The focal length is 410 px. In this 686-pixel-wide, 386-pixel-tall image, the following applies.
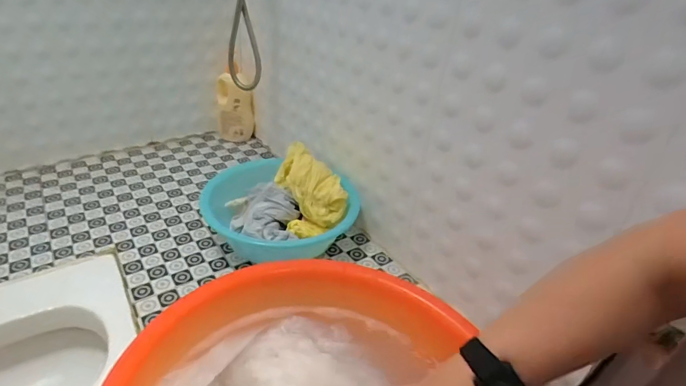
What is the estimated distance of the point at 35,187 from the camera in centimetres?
94.2

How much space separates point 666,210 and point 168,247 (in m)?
0.80

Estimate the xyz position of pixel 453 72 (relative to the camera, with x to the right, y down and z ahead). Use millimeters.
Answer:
(160, -176, 620)

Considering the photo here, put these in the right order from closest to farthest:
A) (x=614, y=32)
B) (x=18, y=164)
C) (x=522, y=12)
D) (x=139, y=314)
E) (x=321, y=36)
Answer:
(x=614, y=32) < (x=522, y=12) < (x=139, y=314) < (x=321, y=36) < (x=18, y=164)

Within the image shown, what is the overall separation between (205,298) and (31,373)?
430 mm

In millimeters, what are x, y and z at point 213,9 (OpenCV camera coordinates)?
(-320, -453, 996)

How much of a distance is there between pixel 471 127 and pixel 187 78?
2.641 ft

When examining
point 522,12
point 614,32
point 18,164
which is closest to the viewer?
point 614,32

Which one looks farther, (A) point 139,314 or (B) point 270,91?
(B) point 270,91

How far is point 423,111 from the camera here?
683 millimetres

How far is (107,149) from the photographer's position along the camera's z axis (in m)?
1.07

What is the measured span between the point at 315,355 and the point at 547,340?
30.7 cm

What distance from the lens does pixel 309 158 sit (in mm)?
875

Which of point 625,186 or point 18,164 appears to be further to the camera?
point 18,164

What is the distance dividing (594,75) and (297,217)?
567 millimetres

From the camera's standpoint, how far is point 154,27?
3.144 feet

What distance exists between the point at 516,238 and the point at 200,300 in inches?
18.25

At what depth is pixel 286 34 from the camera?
2.864 ft

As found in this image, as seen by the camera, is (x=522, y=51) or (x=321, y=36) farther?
(x=321, y=36)

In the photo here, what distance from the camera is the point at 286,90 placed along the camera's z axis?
1014 mm

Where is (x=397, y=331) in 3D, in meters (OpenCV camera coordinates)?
(0.079, 0.206, 0.625)

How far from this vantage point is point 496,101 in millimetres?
582

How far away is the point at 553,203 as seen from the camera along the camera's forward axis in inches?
22.14
